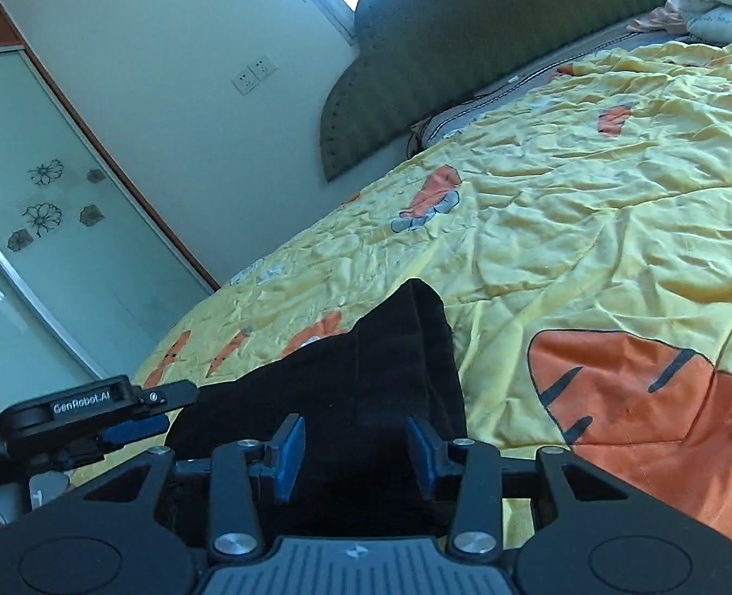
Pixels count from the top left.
Is it the case that pixel 215,61 is closer to the camera than pixel 624,447? Write 1 for yes and 0 for no.
0
Is it the case that pixel 561,443 is closer to the camera than pixel 555,170? Write 1 for yes and 0 for no.
1
Is it the case that pixel 489,16 is closer to the camera than pixel 651,279? Write 1 for yes and 0 for no.
0
Determine whether pixel 547,51 is positioned at a distance of less than 50 centimeters from the camera. Write 1 for yes and 0 for no.
0
How distant is pixel 624,447 from pixel 651,279? Roughly is fine.
10 centimeters
Between pixel 547,51 and pixel 561,443, what's the distance? Roughly is fine.
158 centimeters
